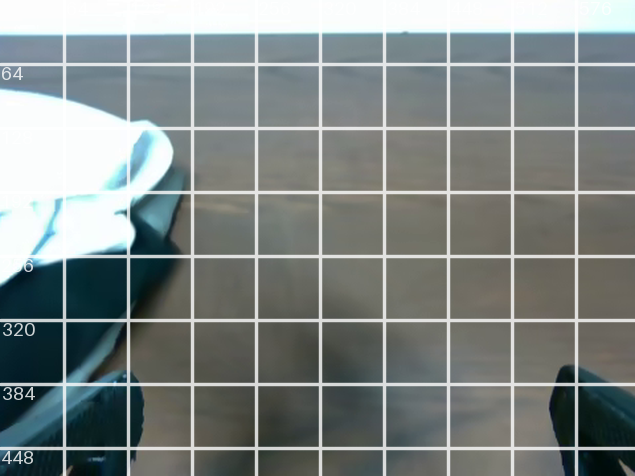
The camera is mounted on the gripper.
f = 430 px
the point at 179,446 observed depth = 25.8 centimeters
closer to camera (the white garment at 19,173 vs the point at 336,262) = The white garment at 19,173
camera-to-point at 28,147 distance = 27.5 centimeters
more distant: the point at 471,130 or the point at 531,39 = The point at 531,39
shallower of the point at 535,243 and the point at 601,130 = The point at 535,243
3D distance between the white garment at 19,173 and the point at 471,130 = 40.4 centimeters
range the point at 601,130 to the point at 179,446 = 50.6 centimeters
